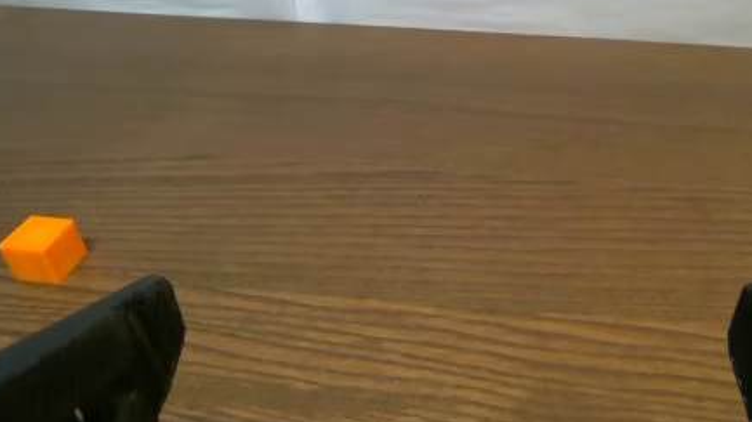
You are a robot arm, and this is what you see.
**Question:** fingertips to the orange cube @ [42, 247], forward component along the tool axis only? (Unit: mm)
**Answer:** 167 mm

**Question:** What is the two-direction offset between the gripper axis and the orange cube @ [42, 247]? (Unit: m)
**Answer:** 0.230 m left, 0.126 m down

